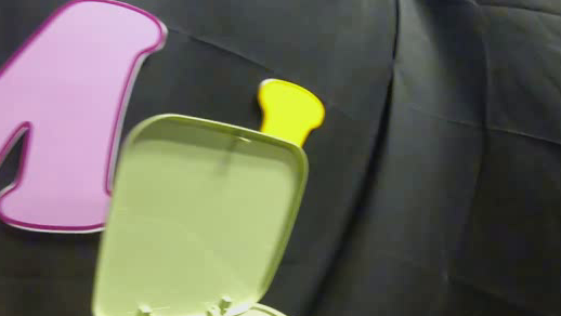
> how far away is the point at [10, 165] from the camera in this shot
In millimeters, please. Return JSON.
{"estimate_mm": 272}
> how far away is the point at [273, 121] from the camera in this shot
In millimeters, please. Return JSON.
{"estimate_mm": 467}
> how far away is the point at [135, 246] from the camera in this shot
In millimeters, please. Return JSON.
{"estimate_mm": 213}
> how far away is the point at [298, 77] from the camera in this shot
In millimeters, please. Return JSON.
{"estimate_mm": 485}
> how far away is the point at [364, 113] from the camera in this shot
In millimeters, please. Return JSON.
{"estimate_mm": 570}
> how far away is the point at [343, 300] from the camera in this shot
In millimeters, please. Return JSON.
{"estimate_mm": 575}
